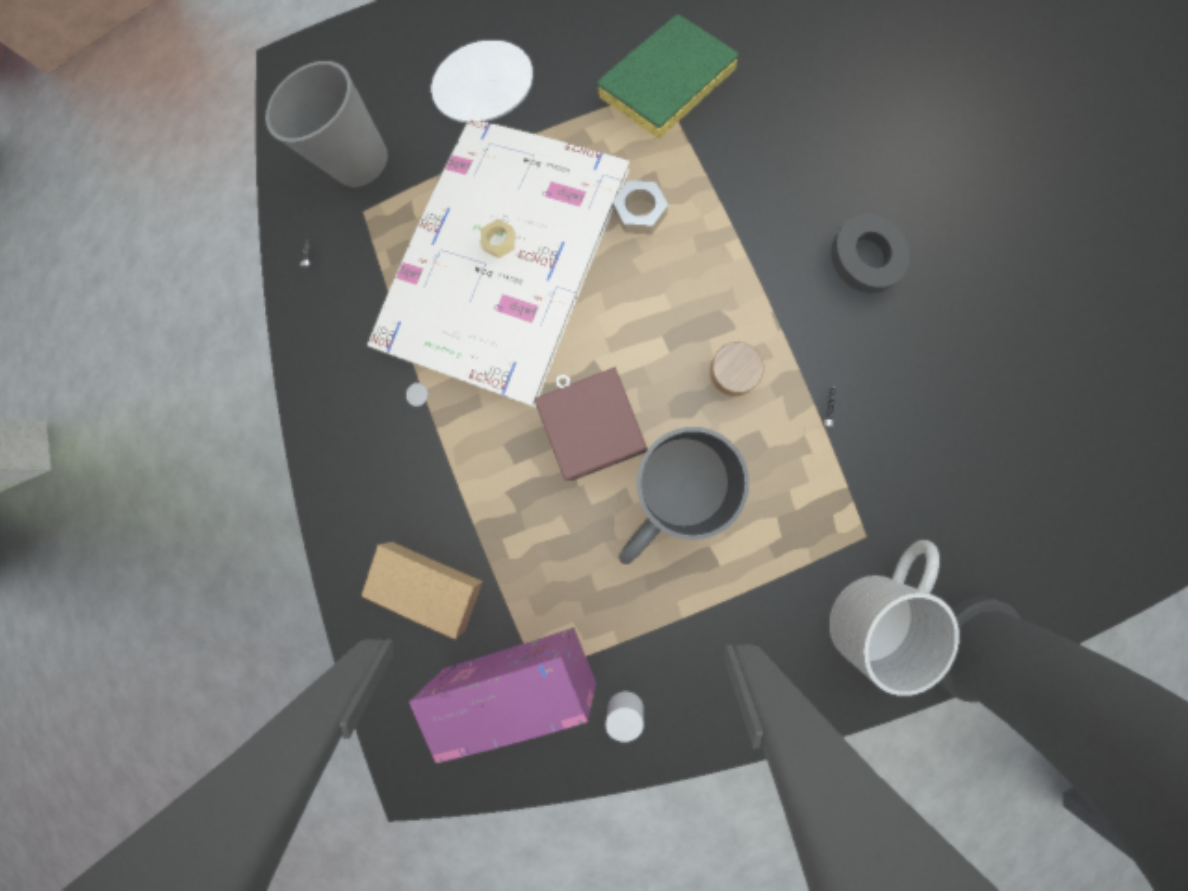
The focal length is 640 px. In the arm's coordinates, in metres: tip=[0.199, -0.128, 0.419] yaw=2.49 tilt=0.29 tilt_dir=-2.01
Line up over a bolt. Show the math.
Bolt: pixel (830, 409)
Spot straight below the gripper: (613, 532)
Offset right in the picture ≈ 0.171 m
Offset up in the picture ≈ 0.096 m
Picture right, in the arm's axes = (cos(yaw), sin(yaw)) = (cos(2.49), sin(2.49)) = (-0.795, 0.606)
Picture up, in the arm's axes = (-sin(yaw), cos(yaw)) = (-0.606, -0.795)
Move = offset right × picture right + offset up × picture up = 0.171 × (-0.795, 0.606) + 0.096 × (-0.606, -0.795) = (-0.194, 0.027) m
Goal = tip + move = (0.199, -0.128) + (-0.194, 0.027) = (0.005, -0.101) m
Distance to move = √((-0.194)² + 0.027²) = 0.196 m
Lined up already (within 0.02 m)? 0.196 ≥ 0.02, so no
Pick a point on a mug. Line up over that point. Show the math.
Mug: pixel (687, 487)
Spot straight below the gripper: (613, 532)
Offset right in the picture ≈ 0.057 m
Offset up in the picture ≈ 0.036 m
Picture right, in the arm's axes = (cos(yaw), sin(yaw)) = (cos(2.49), sin(2.49)) = (-0.795, 0.606)
Picture up, in the arm's axes = (-sin(yaw), cos(yaw)) = (-0.606, -0.795)
Move = offset right × picture right + offset up × picture up = 0.057 × (-0.795, 0.606) + 0.036 × (-0.606, -0.795) = (-0.067, 0.006) m
Goal = tip + move = (0.199, -0.128) + (-0.067, 0.006) = (0.132, -0.122) m
Distance to move = √((-0.067)² + 0.006²) = 0.067 m
Lined up already (within 0.02 m)? 0.067 ≥ 0.02, so no
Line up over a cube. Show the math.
Cube: pixel (591, 424)
Spot straight below the gripper: (613, 532)
Offset right in the picture ≈ -0.012 m
Offset up in the picture ≈ 0.079 m
Picture right, in the arm's axes = (cos(yaw), sin(yaw)) = (cos(2.49), sin(2.49)) = (-0.795, 0.606)
Picture up, in the arm's axes = (-sin(yaw), cos(yaw)) = (-0.606, -0.795)
Move = offset right × picture right + offset up × picture up = -0.012 × (-0.795, 0.606) + 0.079 × (-0.606, -0.795) = (-0.038, -0.070) m
Goal = tip + move = (0.199, -0.128) + (-0.038, -0.070) = (0.161, -0.198) m
Distance to move = √((-0.038)² + (-0.070)²) = 0.080 m
Lined up already (within 0.02 m)? 0.080 ≥ 0.02, so no
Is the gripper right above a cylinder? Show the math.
Cylinder: pixel (624, 717)
Spot straight below the gripper: (613, 532)
Offset right in the picture ≈ 0.010 m
Offset up in the picture ≈ -0.136 m
Picture right, in the arm's axes = (cos(yaw), sin(yaw)) = (cos(2.49), sin(2.49)) = (-0.795, 0.606)
Picture up, in the arm's axes = (-sin(yaw), cos(yaw)) = (-0.606, -0.795)
Move = offset right × picture right + offset up × picture up = 0.010 × (-0.795, 0.606) + (-0.136) × (-0.606, -0.795) = (0.074, 0.114) m
Goal = tip + move = (0.199, -0.128) + (0.074, 0.114) = (0.273, -0.014) m
Distance to move = √(0.074² + 0.114²) = 0.136 m
Lined up (within 0.02 m)? 0.136 ≥ 0.02, so no
